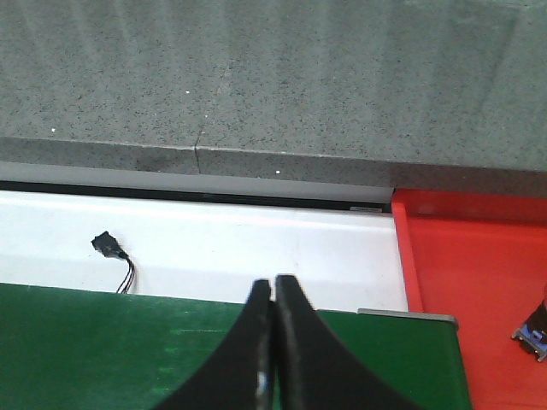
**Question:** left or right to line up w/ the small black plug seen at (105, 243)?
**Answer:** To bring the tool in line with the small black plug seen at (105, 243), nudge it left.

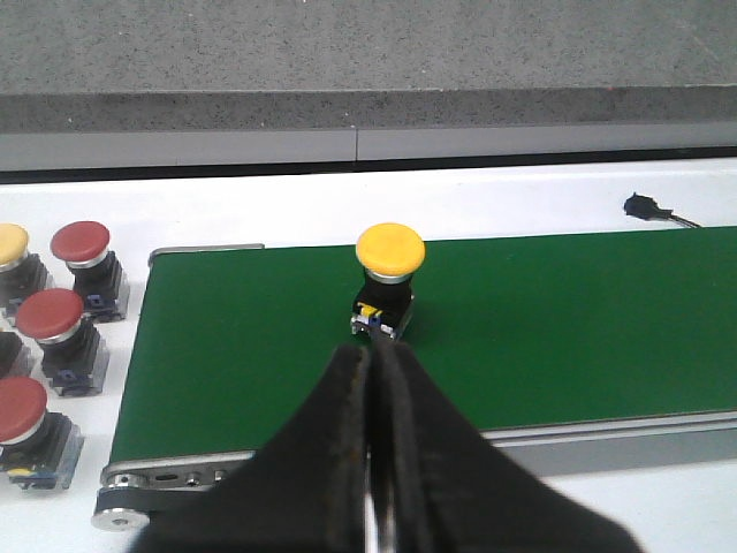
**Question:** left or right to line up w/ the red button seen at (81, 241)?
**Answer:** To bring the tool in line with the red button seen at (81, 241), nudge it left.

